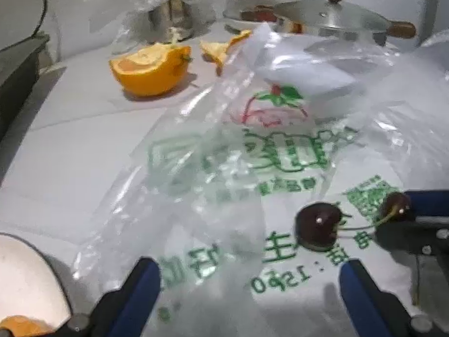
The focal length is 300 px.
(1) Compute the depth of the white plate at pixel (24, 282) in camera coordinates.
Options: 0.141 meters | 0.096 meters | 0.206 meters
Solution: 0.141 meters
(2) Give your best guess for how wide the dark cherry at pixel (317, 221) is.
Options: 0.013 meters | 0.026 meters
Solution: 0.026 meters
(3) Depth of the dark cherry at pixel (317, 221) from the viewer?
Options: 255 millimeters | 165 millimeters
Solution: 165 millimeters
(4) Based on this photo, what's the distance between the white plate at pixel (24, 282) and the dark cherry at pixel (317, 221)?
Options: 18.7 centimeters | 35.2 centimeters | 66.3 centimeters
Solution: 18.7 centimeters
